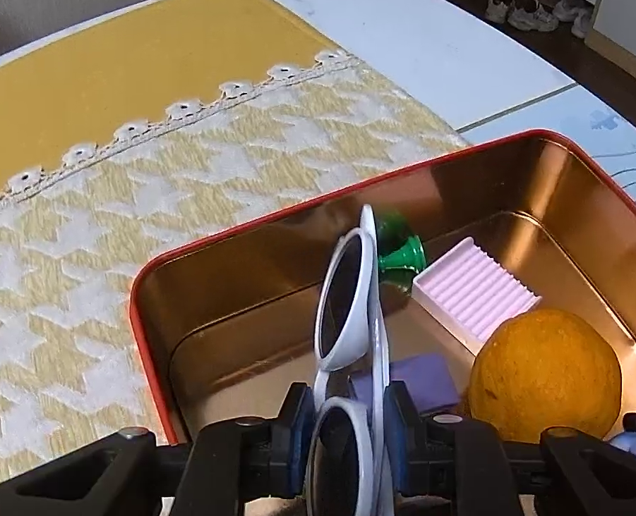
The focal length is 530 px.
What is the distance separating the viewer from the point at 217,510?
6.9 centimetres

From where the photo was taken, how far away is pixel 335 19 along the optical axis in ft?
1.241

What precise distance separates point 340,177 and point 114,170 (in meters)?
0.126

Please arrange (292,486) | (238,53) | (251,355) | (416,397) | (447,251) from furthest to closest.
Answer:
(238,53), (447,251), (251,355), (416,397), (292,486)

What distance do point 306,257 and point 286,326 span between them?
0.030m

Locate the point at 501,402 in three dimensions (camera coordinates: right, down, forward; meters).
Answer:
(0.056, 0.044, 0.151)

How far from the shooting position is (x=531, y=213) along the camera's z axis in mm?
236

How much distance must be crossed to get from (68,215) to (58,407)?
0.108 metres

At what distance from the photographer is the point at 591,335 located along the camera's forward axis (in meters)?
0.150

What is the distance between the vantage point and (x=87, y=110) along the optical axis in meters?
0.314

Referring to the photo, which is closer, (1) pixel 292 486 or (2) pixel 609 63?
(1) pixel 292 486

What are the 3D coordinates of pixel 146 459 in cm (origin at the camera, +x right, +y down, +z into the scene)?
(-3.2, 3.7, 8.9)

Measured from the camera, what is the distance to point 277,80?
12.77 inches

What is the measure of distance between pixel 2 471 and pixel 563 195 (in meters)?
0.268

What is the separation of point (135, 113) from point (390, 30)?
0.641 feet

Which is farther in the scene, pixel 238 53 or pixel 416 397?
pixel 238 53

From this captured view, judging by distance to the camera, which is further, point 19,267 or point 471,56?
point 471,56

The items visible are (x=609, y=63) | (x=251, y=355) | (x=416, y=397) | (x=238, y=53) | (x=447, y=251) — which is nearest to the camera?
(x=416, y=397)

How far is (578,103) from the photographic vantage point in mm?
323

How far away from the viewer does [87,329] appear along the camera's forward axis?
0.720 feet

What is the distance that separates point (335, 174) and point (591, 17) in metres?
1.958

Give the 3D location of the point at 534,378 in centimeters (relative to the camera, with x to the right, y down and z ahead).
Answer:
(6.4, 3.6, 14.6)

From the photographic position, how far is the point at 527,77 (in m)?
0.339
